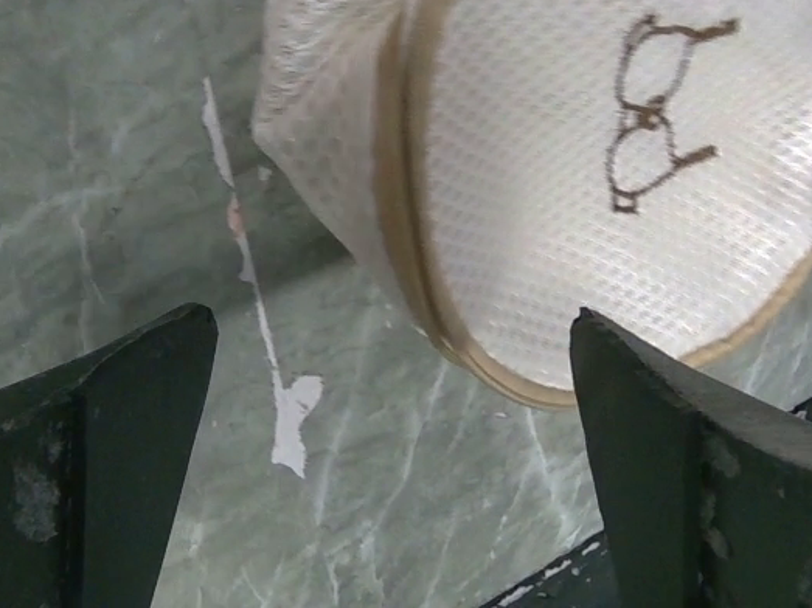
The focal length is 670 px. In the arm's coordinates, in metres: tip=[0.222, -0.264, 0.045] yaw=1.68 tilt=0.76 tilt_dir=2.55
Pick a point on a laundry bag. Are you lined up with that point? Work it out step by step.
Laundry bag: pixel (558, 30)
Spot straight below the gripper: (330, 272)
Offset right in the image ≈ 0.043 m
Offset up in the image ≈ 0.061 m
Image right, in the arm's axes = (cos(yaw), sin(yaw)) = (cos(1.68), sin(1.68)) = (-0.109, 0.994)
Image up, in the arm's axes = (-sin(yaw), cos(yaw)) = (-0.994, -0.109)
Move = offset right × image right + offset up × image up = 0.043 × (-0.109, 0.994) + 0.061 × (-0.994, -0.109) = (-0.065, 0.036) m
New position = tip + move = (0.222, -0.264) + (-0.065, 0.036) = (0.157, -0.228) m
Distance to move = √((-0.065)² + 0.036²) = 0.074 m
Lined up (within 0.02 m)? 0.074 ≥ 0.02, so no
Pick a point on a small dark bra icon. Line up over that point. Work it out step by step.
Small dark bra icon: pixel (640, 115)
Spot straight below the gripper: (330, 272)
Offset right in the image ≈ 0.076 m
Offset up in the image ≈ 0.040 m
Image right, in the arm's axes = (cos(yaw), sin(yaw)) = (cos(1.68), sin(1.68)) = (-0.109, 0.994)
Image up, in the arm's axes = (-sin(yaw), cos(yaw)) = (-0.994, -0.109)
Move = offset right × image right + offset up × image up = 0.076 × (-0.109, 0.994) + 0.040 × (-0.994, -0.109) = (-0.048, 0.071) m
New position = tip + move = (0.222, -0.264) + (-0.048, 0.071) = (0.174, -0.193) m
Distance to move = √((-0.048)² + 0.071²) = 0.086 m
Lined up already (within 0.02 m)? 0.086 ≥ 0.02, so no
